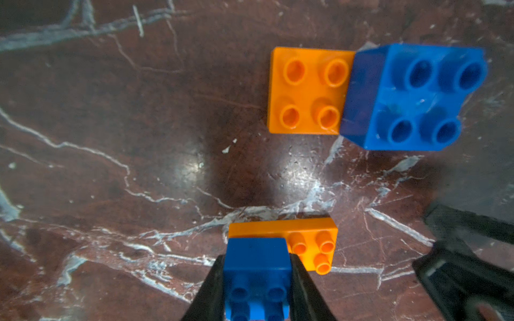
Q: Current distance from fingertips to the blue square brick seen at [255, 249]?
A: Approximately 0.9 cm.
